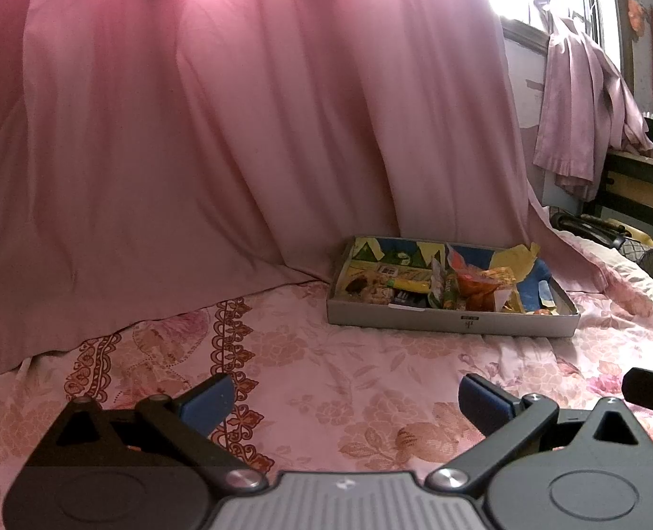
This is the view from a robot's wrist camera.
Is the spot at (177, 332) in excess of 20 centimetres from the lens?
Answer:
Yes.
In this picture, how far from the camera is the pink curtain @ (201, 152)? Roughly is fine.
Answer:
~52 centimetres.
